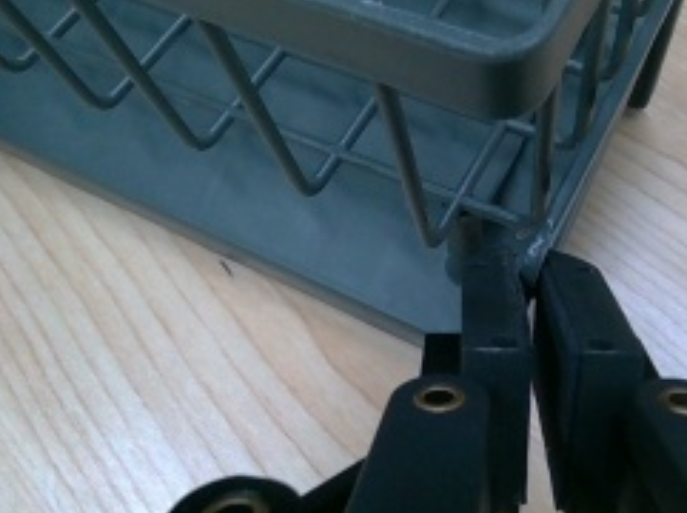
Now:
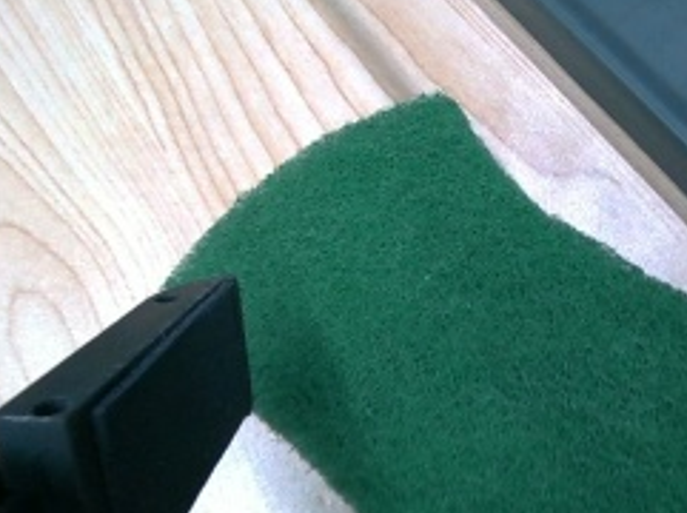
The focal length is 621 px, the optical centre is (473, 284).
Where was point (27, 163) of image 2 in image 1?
out of view
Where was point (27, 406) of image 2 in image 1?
on the gripper
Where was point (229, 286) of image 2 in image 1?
on the gripper
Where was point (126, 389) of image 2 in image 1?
on the gripper
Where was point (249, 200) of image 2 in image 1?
out of view
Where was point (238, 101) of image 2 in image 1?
out of view
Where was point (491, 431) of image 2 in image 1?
out of view
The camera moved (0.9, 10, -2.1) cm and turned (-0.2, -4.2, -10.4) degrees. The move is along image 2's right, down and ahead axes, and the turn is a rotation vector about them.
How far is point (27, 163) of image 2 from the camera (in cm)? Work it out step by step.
Same point in image 1: out of view, so can't triangulate
Depth ≈ 16.1 cm
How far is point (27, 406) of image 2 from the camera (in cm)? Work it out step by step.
Same point in image 1: it moves with the camera, so can't triangulate
Depth ≈ 5.8 cm
